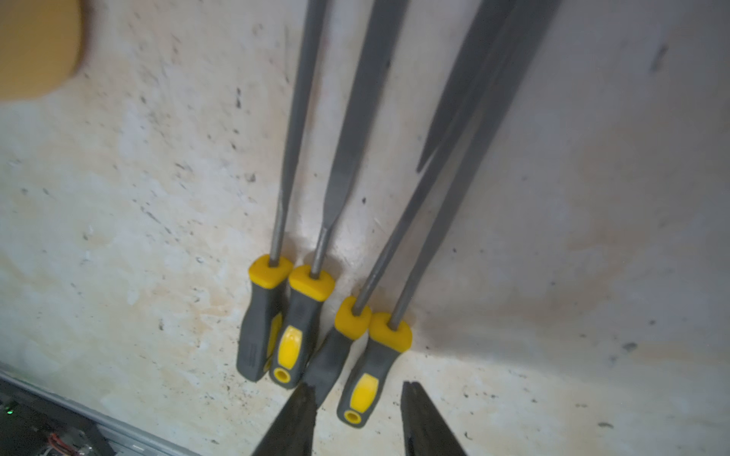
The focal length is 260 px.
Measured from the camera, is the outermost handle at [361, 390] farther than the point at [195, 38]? yep
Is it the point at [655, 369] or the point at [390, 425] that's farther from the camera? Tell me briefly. It's the point at [390, 425].
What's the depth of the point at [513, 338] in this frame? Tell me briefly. 9.0 cm or so.
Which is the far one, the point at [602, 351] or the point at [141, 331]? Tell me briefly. Probably the point at [141, 331].
